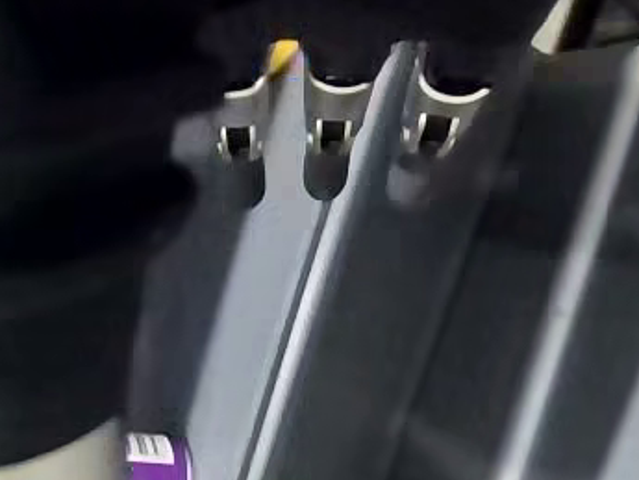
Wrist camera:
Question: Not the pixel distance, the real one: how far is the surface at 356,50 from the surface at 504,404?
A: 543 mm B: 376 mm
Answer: A

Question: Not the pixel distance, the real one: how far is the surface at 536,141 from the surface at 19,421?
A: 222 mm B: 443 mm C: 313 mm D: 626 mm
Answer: D

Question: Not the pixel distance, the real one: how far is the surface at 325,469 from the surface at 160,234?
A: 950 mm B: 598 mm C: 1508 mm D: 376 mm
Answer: B

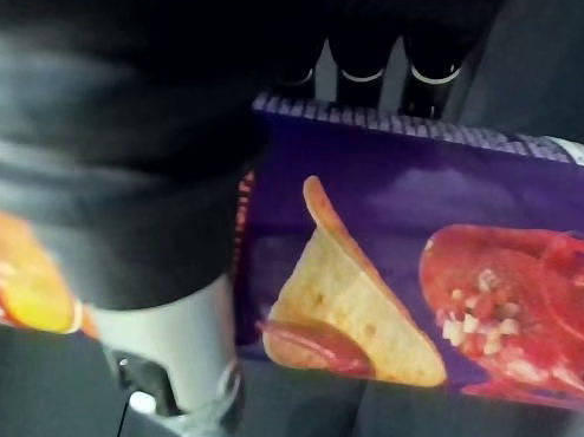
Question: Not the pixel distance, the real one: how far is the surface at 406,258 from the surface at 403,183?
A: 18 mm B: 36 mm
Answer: A

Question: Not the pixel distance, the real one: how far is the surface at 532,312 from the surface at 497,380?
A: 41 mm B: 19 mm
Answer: B

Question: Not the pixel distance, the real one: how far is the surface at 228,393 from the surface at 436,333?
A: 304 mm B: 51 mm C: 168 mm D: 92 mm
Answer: B

